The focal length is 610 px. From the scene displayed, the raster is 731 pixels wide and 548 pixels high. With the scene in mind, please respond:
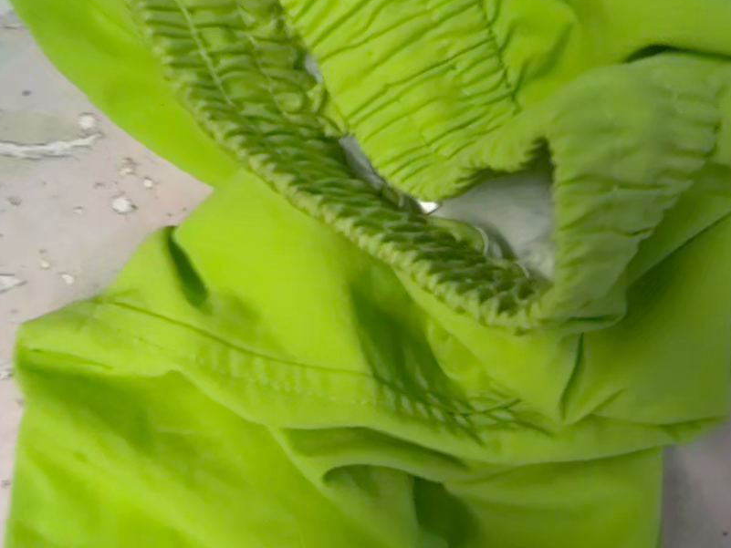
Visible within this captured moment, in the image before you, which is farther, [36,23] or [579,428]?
[36,23]

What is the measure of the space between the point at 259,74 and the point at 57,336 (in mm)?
93

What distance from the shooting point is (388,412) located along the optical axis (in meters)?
0.16

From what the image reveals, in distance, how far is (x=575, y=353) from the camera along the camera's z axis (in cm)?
16.1

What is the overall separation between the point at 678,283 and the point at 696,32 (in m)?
0.06

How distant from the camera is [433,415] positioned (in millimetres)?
165

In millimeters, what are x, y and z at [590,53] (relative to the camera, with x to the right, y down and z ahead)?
(57, -51, 161)

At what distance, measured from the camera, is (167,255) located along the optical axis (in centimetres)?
18.1

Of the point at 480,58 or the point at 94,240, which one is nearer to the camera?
the point at 480,58

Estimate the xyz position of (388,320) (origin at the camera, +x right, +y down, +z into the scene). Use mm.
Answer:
(7, 13, 175)

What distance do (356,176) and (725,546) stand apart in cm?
17.9

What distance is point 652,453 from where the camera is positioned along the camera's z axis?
187 mm

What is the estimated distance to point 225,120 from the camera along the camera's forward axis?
15.0cm

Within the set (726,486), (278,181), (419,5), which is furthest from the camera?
(726,486)

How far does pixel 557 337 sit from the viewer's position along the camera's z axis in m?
0.15

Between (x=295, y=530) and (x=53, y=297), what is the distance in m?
0.12

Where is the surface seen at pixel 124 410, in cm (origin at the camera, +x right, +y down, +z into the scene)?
(-7.1, 3.9, 18.1)

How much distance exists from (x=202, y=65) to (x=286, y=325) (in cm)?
6.5

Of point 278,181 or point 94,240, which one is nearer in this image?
point 278,181

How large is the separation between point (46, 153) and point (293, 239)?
0.12 m

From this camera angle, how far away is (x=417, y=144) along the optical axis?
17.0 centimetres

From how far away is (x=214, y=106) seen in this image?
15.2cm

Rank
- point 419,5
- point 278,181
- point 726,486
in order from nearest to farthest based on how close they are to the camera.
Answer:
point 278,181 < point 419,5 < point 726,486
